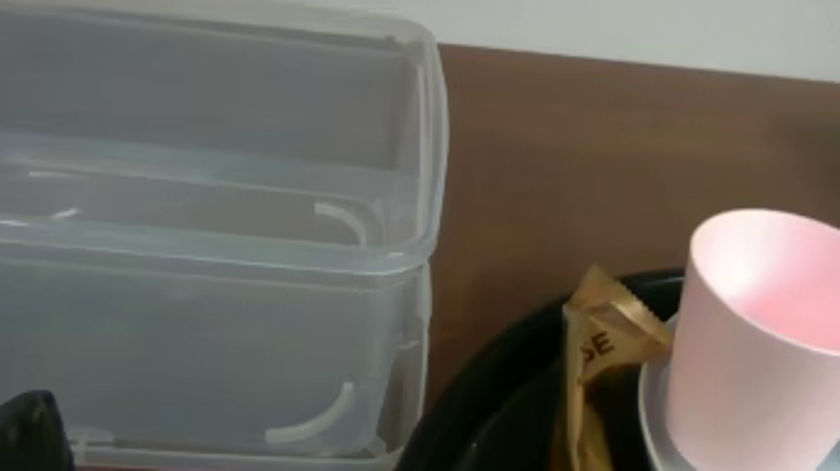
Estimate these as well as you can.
Query: Left or right of the claw is the wrapper located at <590, 440>? Tell me briefly.
Result: Right, as far as I can tell.
Query: Left or right of the claw is the pink cup located at <794, 347>? Tell me briefly.
Result: Right, as far as I can tell.
Query: In the direction the gripper is pointing, how far off is the wrapper located at <590, 440> in centimetres? Tell me briefly.
Result: 13.5 cm from the fingertips.
Query: How much further along its pointing direction must the tool tip go to reach the level of the pink cup located at <794, 347> in centimetres? Answer in a sentence.
Result: That'd be 12.5 cm.
Query: To aim straight at the wrapper located at <590, 440>, how far up or down in the gripper frame should the gripper travel in centimetres? Tell me briefly.
Result: Roughly 14.2 cm down.
